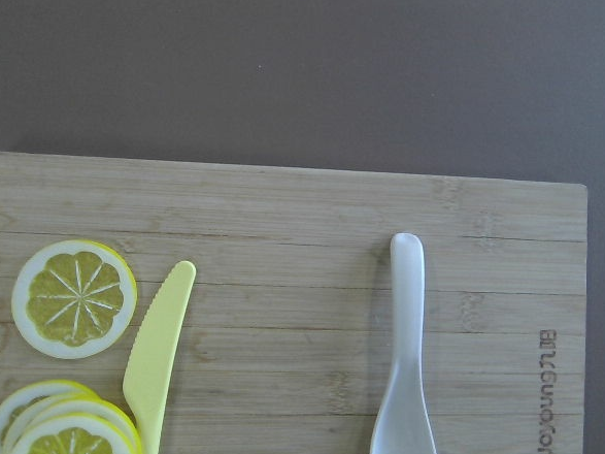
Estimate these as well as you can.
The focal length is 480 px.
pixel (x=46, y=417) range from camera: 0.222 m
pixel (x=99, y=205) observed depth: 0.241 m
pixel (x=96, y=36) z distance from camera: 0.260 m
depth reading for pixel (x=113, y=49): 0.260 m
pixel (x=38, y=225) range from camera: 0.238 m
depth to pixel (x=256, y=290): 0.247 m
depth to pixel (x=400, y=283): 0.245 m
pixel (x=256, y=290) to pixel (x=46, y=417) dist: 0.112 m
